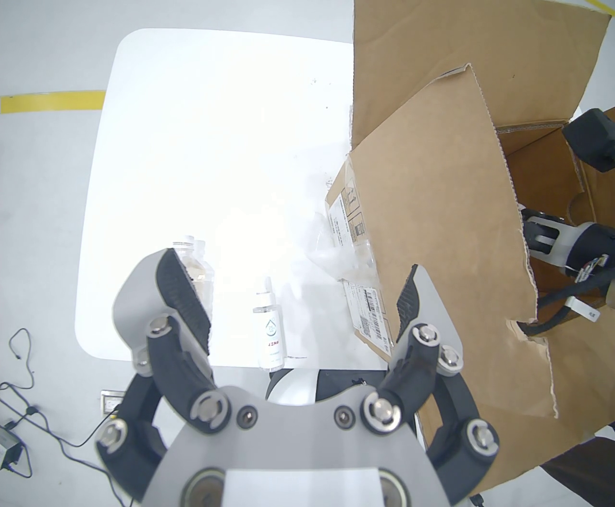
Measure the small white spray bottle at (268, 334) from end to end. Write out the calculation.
True size ≈ 13.7 cm
Edges: (260, 279), (274, 371)
Size in pixels = sqrt((274 - 260)^2 + (371 - 279)^2) = 93 px
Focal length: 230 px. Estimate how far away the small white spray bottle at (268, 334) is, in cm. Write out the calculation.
Depth = focal length * true size / size in pixels = 230 * 13.7 / 93 = 33.9 cm
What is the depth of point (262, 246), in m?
0.382
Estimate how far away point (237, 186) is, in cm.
38.5
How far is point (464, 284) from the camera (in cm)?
15.9
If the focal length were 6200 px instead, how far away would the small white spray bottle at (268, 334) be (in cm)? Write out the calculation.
Depth = focal length * true size / size in pixels = 6200 * 13.7 / 93 = 913.3 cm
